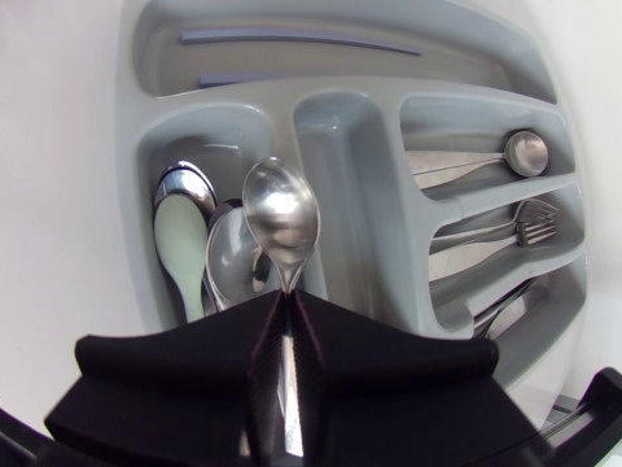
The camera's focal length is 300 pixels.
Question: What's the overall length of the spoon at (281, 208)? Roughly is fine. Say it as you would aloud.
Answer: four centimetres

Question: Would the spoon at (281, 208) go between two walls 1 centimetre apart? Yes or no?
Answer: no

